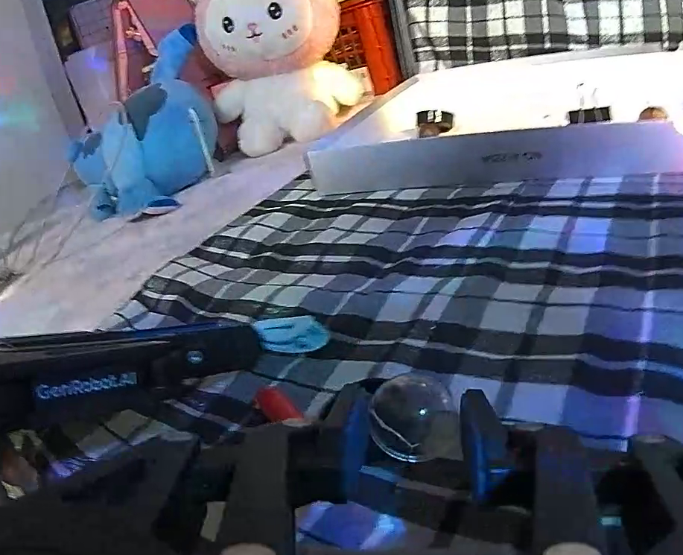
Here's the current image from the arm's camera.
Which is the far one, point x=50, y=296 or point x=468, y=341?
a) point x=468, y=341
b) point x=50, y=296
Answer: b
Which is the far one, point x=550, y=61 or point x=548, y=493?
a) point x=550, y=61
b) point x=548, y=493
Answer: a
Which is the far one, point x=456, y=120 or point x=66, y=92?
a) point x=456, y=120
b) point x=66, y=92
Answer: b
